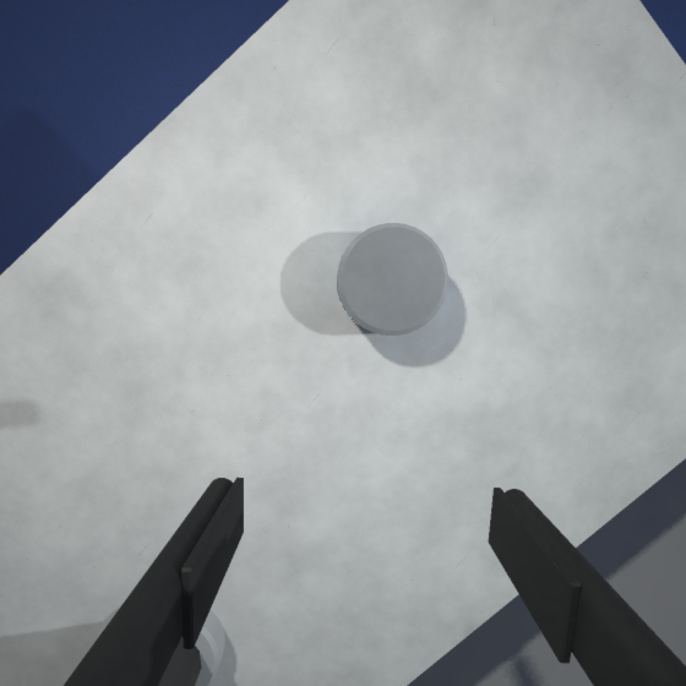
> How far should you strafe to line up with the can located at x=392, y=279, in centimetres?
Right: 2.9 centimetres.
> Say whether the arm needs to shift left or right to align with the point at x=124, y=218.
Left.
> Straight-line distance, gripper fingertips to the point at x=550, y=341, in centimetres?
Roughly 26.2 centimetres.
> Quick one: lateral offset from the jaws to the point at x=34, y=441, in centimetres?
Left: 27.6 centimetres.
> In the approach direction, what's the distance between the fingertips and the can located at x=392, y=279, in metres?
Roughly 0.158 metres.
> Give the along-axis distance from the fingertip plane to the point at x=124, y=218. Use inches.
Roughly 7.4 inches.
